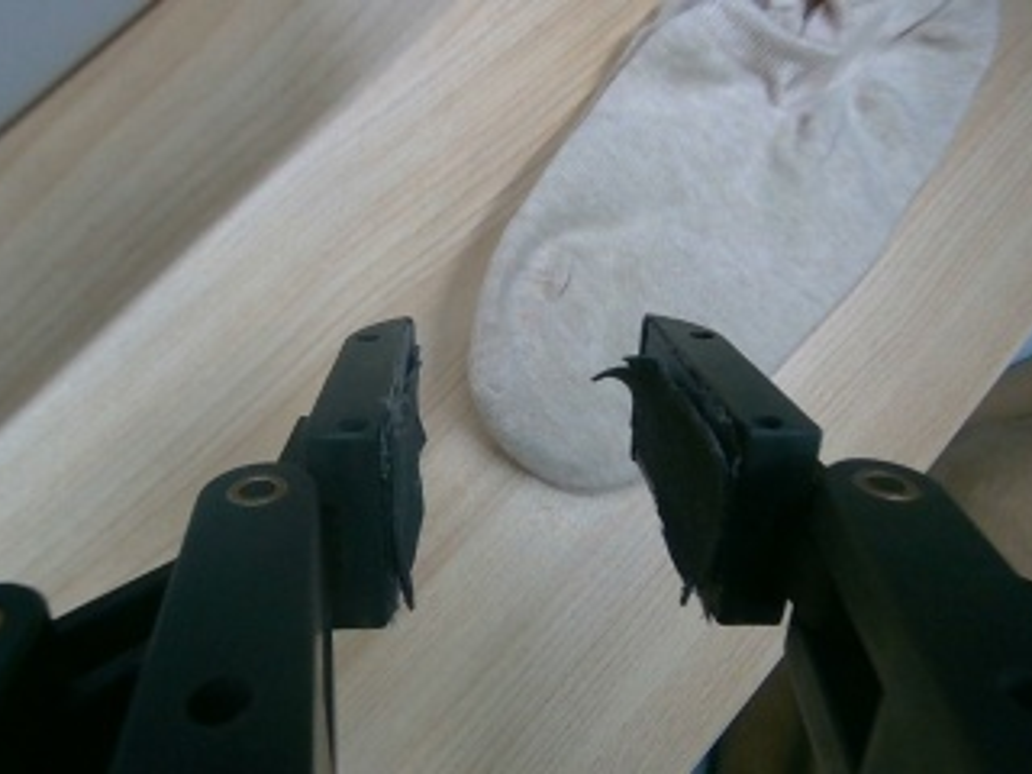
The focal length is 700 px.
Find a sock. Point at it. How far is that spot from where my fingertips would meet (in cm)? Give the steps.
Where the fingertips would meet: pixel (537, 433), depth: about 11.4 cm
Sock: pixel (749, 153), depth: about 18.9 cm
Forward = object depth - fingertip depth = 18.9 - 11.4 = 7.5 cm
Right of the fingertips: about 6.4 cm
Down from the fingertips: about -7.1 cm
Total distance = sqrt(forward^2 + right^2 + down^2) = sqrt(7.5^2 + 6.4^2 + (-7.1)^2) = 12.1 cm
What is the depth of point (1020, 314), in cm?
20.3
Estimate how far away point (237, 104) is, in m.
0.163
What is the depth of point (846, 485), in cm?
7.4
